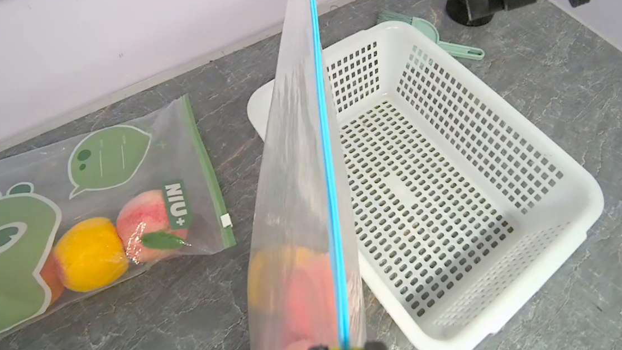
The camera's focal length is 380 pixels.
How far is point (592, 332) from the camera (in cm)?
42.2
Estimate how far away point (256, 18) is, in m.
0.686
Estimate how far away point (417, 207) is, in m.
0.495
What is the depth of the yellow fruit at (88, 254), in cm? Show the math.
Real span ≈ 7.0 cm
Edges: (79, 222), (99, 287)
Span in the image = sqrt((99 - 79)^2 + (287 - 222)^2) = 68 px
Depth = focal length * real span / span in the image = 380 * 7.0 / 68 = 39.1 cm
